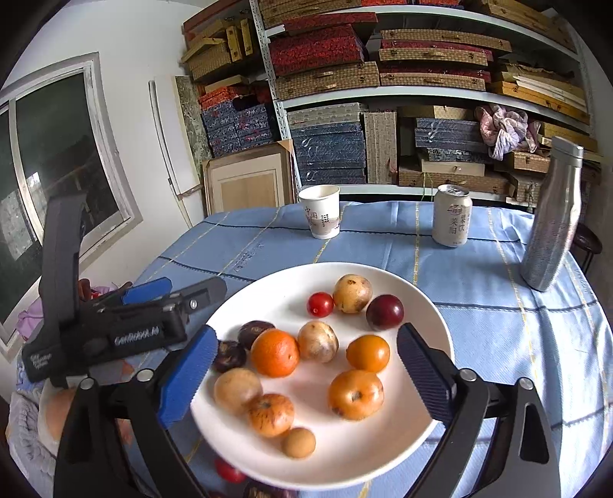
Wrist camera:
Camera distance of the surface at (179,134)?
119.2 centimeters
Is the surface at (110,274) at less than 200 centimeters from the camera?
yep
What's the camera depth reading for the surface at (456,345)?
20.3 centimeters
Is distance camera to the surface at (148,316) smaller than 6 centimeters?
nope
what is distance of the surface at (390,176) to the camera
115.4 centimeters
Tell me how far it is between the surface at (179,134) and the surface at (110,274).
95.1 centimeters
